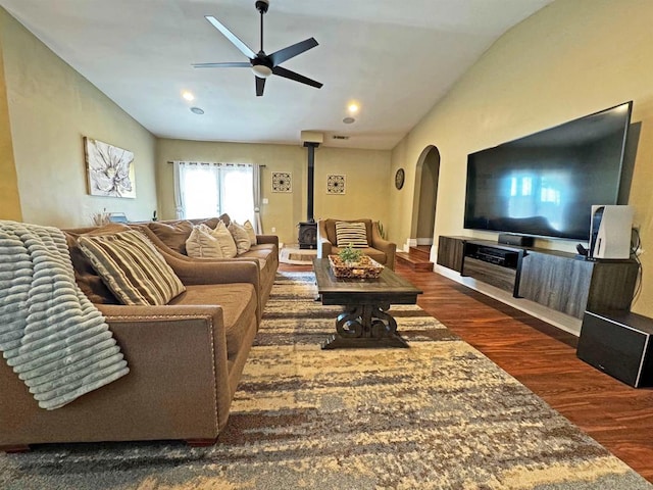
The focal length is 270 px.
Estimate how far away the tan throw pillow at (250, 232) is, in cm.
359.0
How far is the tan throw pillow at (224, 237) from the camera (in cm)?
275.2
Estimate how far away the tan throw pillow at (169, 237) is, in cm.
223.2
